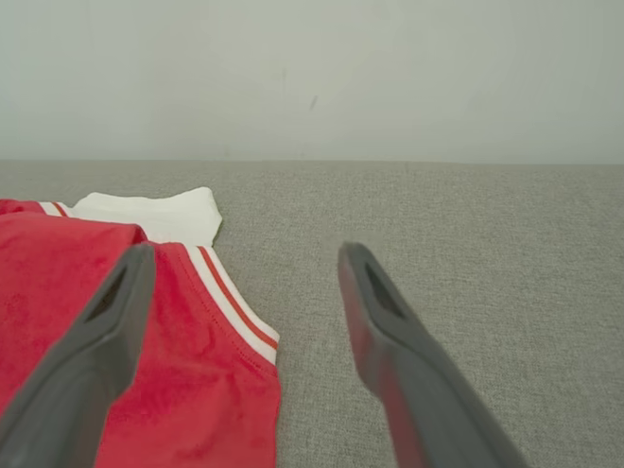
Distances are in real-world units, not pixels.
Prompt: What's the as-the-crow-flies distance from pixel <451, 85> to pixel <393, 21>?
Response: 9.2 centimeters

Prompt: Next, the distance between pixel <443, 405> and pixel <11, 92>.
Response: 69.1 centimeters

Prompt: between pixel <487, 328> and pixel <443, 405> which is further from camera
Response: pixel <487, 328>

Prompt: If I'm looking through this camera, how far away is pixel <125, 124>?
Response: 57.9 centimeters

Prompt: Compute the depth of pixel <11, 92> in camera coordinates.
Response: 57.2 centimeters

